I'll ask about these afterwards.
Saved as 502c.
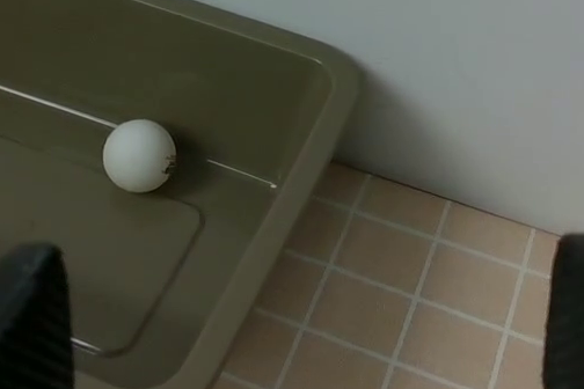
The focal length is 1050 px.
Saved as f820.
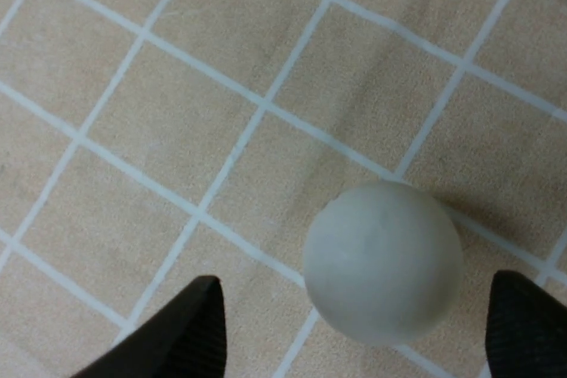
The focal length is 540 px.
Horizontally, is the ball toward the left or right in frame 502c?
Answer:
left
